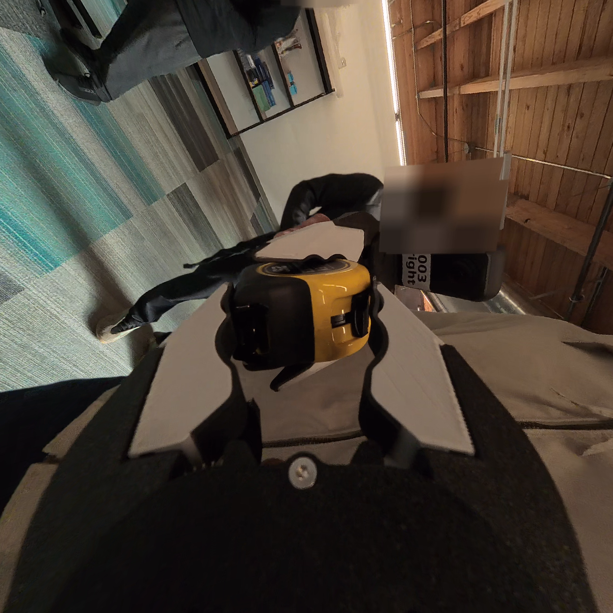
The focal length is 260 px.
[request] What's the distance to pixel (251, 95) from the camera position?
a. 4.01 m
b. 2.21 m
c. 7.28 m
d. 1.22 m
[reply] a. 4.01 m
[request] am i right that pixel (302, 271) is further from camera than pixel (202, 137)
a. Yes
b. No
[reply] b. No
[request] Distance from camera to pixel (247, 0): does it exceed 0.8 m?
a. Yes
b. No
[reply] a. Yes
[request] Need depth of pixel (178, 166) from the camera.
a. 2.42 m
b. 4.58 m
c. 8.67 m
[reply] a. 2.42 m
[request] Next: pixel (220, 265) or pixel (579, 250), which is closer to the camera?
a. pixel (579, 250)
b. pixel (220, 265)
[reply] b. pixel (220, 265)
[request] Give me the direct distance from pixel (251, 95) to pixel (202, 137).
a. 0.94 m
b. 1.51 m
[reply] b. 1.51 m
